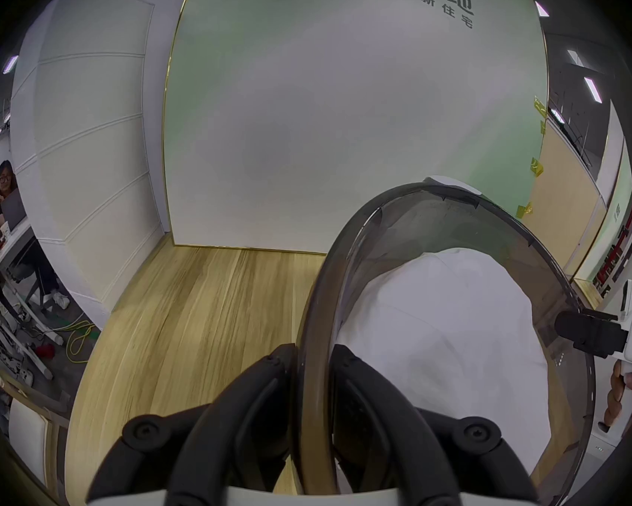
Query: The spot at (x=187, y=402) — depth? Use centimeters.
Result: about 22.7 centimeters
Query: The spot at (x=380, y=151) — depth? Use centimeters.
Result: about 43.2 centimeters
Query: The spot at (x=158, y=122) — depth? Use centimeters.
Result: about 33.5 centimeters
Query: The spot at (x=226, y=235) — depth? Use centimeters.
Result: about 50.4 centimeters
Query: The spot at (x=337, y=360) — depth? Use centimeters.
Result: about 8.2 centimeters
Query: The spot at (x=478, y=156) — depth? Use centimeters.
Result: about 43.6 centimeters
